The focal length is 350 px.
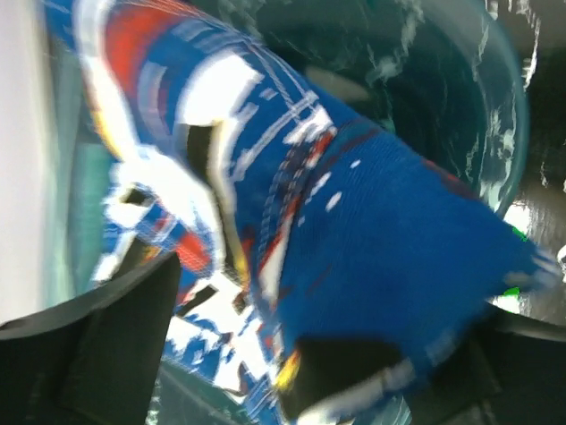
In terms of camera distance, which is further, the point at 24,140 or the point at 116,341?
the point at 24,140

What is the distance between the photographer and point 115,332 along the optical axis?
9.1cm

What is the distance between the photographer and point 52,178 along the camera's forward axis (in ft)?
1.252

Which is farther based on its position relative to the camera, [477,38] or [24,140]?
[24,140]

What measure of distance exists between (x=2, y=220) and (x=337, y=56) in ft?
1.354

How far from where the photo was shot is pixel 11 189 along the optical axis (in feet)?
1.320

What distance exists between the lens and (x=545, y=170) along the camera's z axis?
185mm

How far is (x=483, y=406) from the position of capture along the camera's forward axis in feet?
0.240

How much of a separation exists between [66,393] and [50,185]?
0.393 metres

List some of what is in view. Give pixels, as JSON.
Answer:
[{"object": "trousers", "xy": [355, 204]}]

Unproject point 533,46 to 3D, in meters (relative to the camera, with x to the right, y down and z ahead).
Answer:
(0.130, -0.086, 0.180)

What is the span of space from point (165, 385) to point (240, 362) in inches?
5.93

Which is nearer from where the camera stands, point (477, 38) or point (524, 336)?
point (524, 336)

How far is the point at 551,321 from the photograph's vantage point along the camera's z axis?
195mm

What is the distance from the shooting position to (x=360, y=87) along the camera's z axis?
21.9 centimetres

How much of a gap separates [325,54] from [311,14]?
1.05 inches

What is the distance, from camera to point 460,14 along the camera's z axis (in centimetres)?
19.1

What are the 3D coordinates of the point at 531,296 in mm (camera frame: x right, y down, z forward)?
(143, 48, 197)
